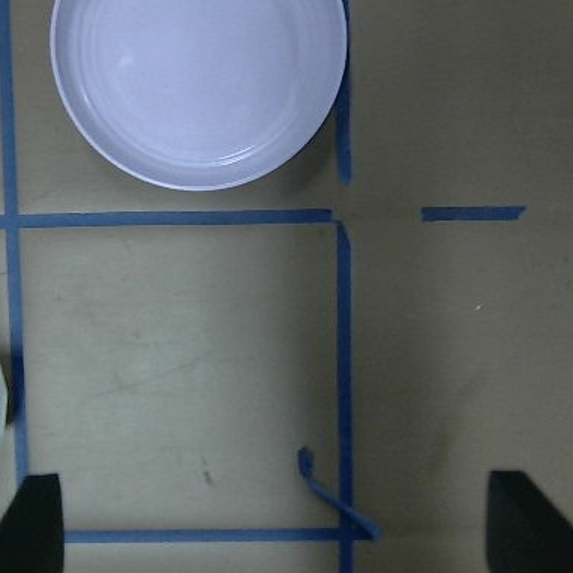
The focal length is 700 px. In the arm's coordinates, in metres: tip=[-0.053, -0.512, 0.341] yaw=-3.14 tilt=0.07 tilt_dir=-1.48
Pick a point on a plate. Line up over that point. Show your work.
Plate: pixel (198, 26)
Going straight down, the gripper lands at: (249, 290)
Offset right in the image ≈ -0.032 m
Offset up in the image ≈ 0.189 m
Image right, in the arm's axes = (cos(yaw), sin(yaw)) = (cos(-3.14), sin(-3.14)) = (-1.000, -0.002)
Image up, in the arm's axes = (-sin(yaw), cos(yaw)) = (0.002, -1.000)
Move = offset right × image right + offset up × image up = -0.032 × (-1.000, -0.002) + 0.189 × (0.002, -1.000) = (0.032, -0.189) m
New position = tip + move = (-0.053, -0.512) + (0.032, -0.189) = (-0.021, -0.701) m
Length of the move = √(0.032² + (-0.189)²) = 0.192 m
Lined up before the move (within 0.02 m)? 0.192 ≥ 0.02, so no
